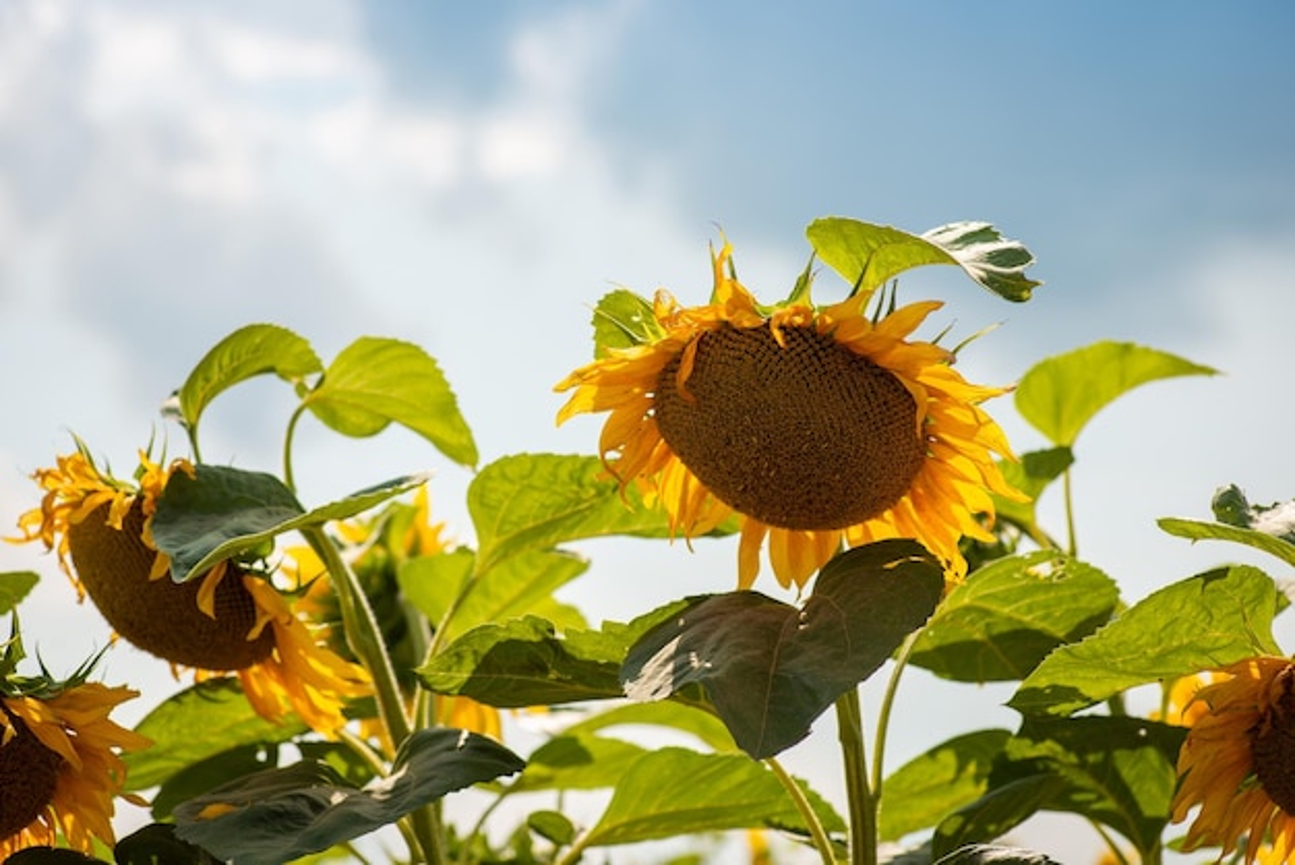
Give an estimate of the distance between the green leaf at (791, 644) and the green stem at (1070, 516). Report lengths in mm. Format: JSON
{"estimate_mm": 561}

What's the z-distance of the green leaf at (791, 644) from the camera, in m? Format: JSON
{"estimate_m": 1.476}

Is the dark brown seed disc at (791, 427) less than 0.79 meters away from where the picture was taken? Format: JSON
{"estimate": false}

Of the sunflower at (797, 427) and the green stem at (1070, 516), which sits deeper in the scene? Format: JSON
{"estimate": "green stem"}

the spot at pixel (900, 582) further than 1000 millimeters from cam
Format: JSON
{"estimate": true}

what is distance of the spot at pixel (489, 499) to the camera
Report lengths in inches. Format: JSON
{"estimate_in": 72.7}

